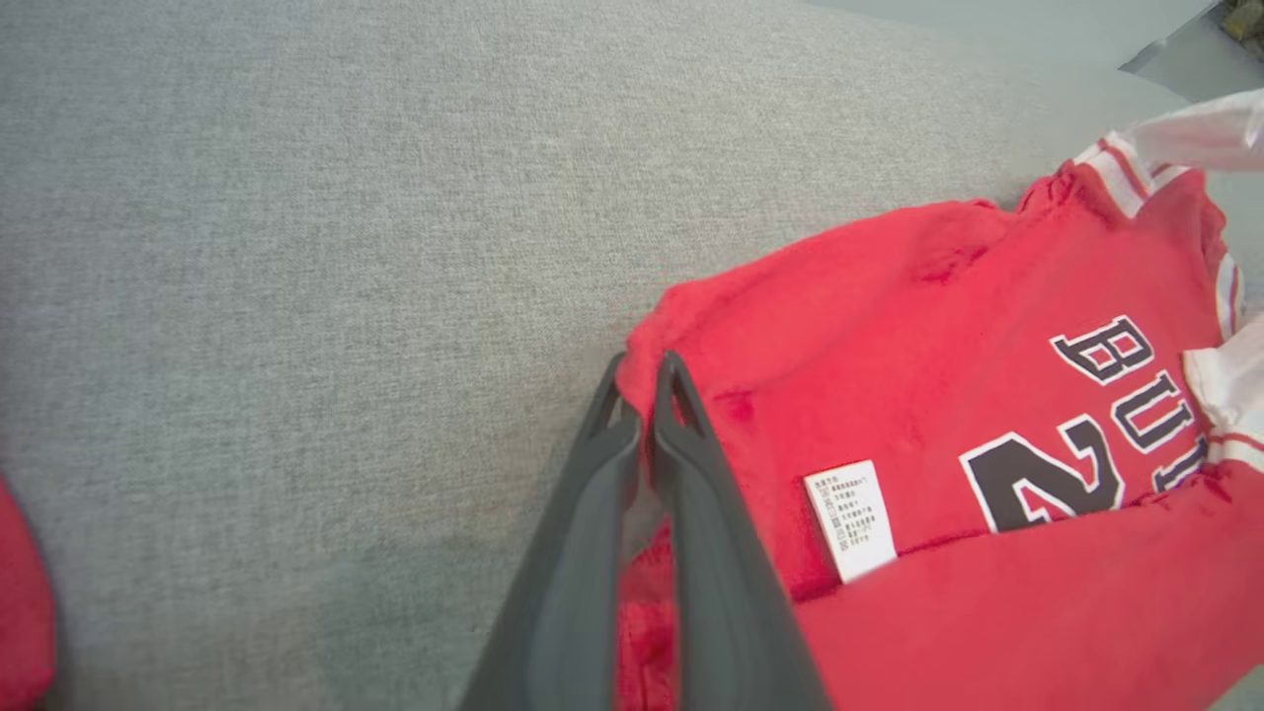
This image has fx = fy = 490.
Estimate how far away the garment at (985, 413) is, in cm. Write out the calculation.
Physical size ≈ 13.5 cm
Edge pixels: (876, 218), (1075, 575)
Apparent size = √((1075 - 876)² + (575 - 218)²) = 409 px
Distance from the camera = focal length · physical size / apparent size = 490 · 13.5 / 409 = 16.2 cm
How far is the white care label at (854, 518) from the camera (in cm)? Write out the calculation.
Physical size ≈ 2.9 cm
Edge pixels: (836, 468), (873, 569)
Apparent size = √((873 - 836)² + (569 - 468)²) = 108 px
Distance from the camera = focal length · physical size / apparent size = 490 · 2.9 / 108 = 13.2 cm
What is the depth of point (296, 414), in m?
0.118
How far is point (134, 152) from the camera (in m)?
0.128
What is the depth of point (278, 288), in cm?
12.7
